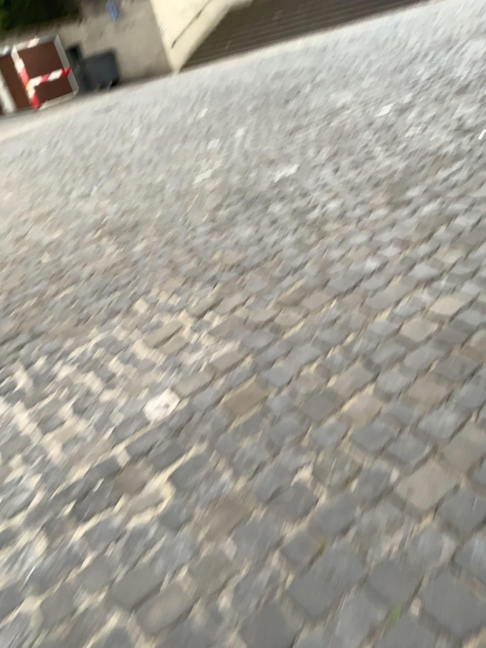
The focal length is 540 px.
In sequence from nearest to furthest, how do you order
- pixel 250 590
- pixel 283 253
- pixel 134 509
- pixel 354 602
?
pixel 354 602
pixel 250 590
pixel 134 509
pixel 283 253

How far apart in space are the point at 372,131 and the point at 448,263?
2615 millimetres

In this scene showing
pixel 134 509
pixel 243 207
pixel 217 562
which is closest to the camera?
pixel 217 562

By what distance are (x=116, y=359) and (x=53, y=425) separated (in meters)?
0.45

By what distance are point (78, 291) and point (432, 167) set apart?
96.7 inches

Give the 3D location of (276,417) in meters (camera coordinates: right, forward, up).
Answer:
(0.12, 2.00, -0.35)

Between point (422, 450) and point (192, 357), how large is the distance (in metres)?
1.15

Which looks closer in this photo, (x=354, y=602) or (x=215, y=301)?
(x=354, y=602)

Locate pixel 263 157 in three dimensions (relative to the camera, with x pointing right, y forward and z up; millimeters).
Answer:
(177, 4977, 1515)

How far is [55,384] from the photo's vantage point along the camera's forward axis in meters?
2.68

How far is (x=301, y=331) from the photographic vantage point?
2.40m

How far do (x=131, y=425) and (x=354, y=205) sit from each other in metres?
2.00

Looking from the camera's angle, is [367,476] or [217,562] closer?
[217,562]

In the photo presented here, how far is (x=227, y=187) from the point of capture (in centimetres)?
445

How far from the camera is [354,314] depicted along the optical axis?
2396 millimetres

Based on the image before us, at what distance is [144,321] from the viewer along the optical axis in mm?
2908

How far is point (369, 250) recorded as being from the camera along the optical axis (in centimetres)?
283

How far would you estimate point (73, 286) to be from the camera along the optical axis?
3.60m

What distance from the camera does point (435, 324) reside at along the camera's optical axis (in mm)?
2184

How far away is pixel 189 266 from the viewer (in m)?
3.32

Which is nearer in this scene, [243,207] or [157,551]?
[157,551]

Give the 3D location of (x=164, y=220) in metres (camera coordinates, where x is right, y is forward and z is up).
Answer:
(-0.62, 4.21, 0.79)

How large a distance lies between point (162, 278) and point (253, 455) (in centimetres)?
167
